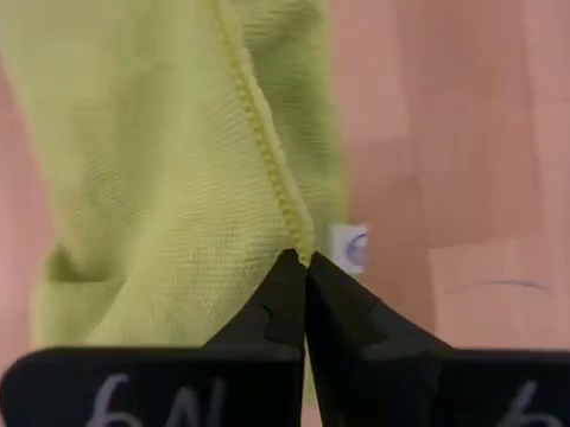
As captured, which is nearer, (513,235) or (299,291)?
(299,291)

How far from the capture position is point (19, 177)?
0.173 metres

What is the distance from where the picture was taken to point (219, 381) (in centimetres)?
3.5

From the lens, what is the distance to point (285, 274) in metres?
0.095

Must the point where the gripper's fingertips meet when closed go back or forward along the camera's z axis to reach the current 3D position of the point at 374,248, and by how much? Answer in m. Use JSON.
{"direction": "forward", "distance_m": 0.056}

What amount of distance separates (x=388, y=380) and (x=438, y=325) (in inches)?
5.15

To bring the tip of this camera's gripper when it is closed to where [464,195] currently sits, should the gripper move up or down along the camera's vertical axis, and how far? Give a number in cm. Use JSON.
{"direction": "up", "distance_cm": 2.7}

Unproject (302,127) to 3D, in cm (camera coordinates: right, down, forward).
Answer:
(0.7, -3.4, 15.6)

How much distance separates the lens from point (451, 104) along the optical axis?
6.36 inches

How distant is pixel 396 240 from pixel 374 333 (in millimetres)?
103

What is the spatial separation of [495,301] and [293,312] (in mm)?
124

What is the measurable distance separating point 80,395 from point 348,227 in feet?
0.455

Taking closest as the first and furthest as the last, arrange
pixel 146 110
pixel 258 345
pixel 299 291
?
pixel 258 345 < pixel 299 291 < pixel 146 110

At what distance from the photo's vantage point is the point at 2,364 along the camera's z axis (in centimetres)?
17.7

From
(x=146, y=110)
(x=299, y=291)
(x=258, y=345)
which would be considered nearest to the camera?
(x=258, y=345)

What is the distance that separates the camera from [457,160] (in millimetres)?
162

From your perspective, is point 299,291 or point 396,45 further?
point 396,45

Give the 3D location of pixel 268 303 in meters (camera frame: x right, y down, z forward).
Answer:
(-0.003, 0.018, 0.078)

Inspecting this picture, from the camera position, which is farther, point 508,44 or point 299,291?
point 508,44

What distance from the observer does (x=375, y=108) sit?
0.163 metres

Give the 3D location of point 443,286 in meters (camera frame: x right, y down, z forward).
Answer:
(0.066, 0.030, 0.164)

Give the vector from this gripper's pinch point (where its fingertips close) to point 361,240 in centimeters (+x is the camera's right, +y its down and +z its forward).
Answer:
(2.8, -0.8, 5.5)

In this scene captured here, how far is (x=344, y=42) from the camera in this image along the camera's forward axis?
0.535 ft

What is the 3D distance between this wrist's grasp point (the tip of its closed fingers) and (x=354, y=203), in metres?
0.065

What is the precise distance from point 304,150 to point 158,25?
0.077 metres

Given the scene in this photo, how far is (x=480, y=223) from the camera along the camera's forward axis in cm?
16.2

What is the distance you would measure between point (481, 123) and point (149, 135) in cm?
13.5
